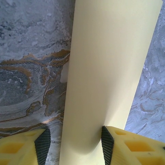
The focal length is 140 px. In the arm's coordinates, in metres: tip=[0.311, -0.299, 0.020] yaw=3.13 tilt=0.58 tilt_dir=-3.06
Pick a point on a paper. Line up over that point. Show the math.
Paper: at (108, 68)
Where the gripper would land: (71, 130)
Error right in the picture ≈ 0.024 m
Error up in the picture ≈ 0.043 m
Picture right, in the arm's axes = (cos(yaw), sin(yaw)) = (cos(3.13), sin(3.13)) = (-1.000, 0.012)
Picture up, in the arm's axes = (-sin(yaw), cos(yaw)) = (-0.012, -1.000)
Move = error right × picture right + error up × picture up = 0.024 × (-1.000, 0.012) + 0.043 × (-0.012, -1.000) = (-0.025, -0.043) m
Target = tip + move = (0.311, -0.299) + (-0.025, -0.043) = (0.286, -0.342) m
Length of the move = √((-0.025)² + (-0.043)²) = 0.050 m
Lined up before the move (within 0.02 m)? 0.050 ≥ 0.02, so no
